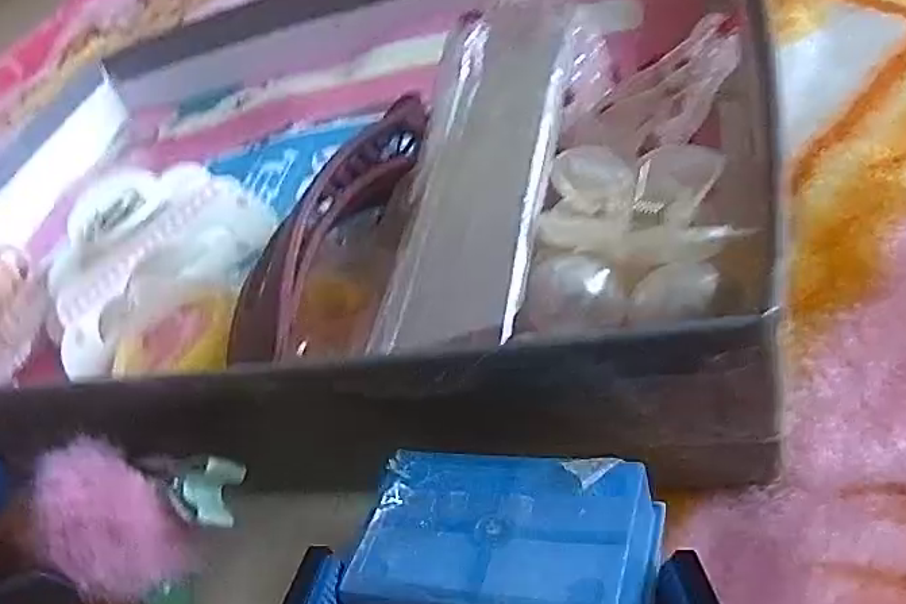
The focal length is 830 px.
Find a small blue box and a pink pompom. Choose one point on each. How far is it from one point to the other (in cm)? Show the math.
Small blue box: pixel (504, 574), depth ≈ 11.0 cm
Pink pompom: pixel (105, 526), depth ≈ 14.4 cm
Offset across the image ≈ 7.6 cm
Depth offset = 14.4 - 11.0 = 3.4 cm
Distance = √(offset across the image² + depth offset²) = √(7.6² + 3.4²) = 8.3 cm
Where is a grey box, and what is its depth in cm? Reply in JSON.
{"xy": [691, 397], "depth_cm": 12.5}
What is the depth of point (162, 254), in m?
0.208
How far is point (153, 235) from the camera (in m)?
0.205
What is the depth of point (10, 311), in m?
0.250
